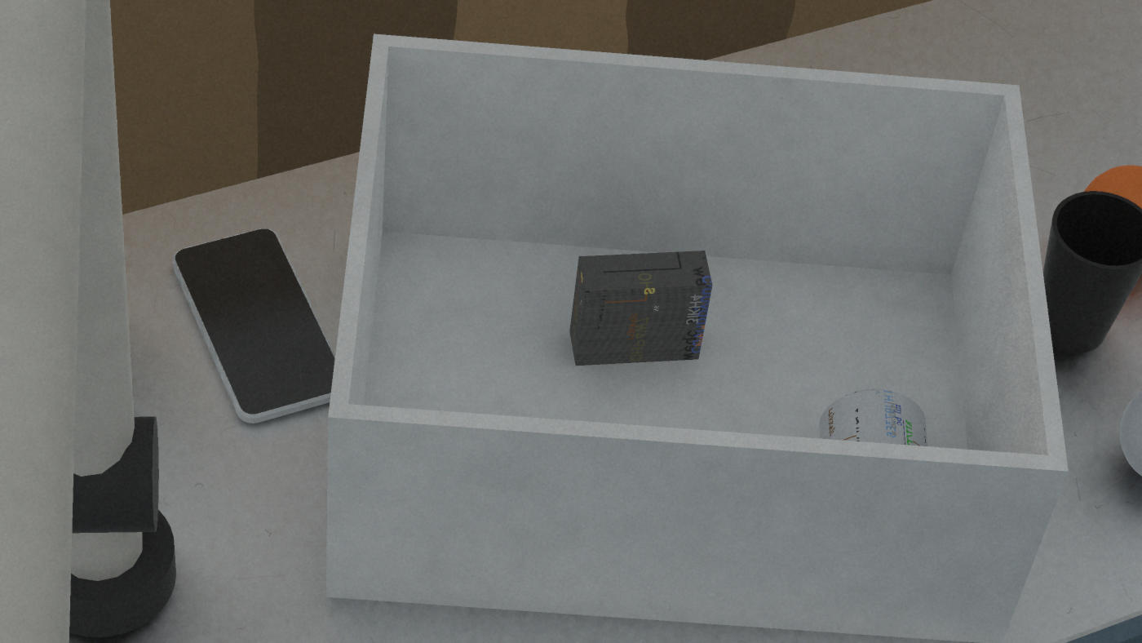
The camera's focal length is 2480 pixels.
Question: If you measured straight from the surface at column 183, row 467 to the cup at column 1082, row 281 with a ruler, what would you get?
Answer: roughly 1.9 feet

Question: So how far is the surface at column 514, row 383 from the box at column 639, row 308?
Answer: roughly 0.3 feet

Question: From this vantage point, how far off is the box at column 639, row 308?
Answer: roughly 5.1 feet

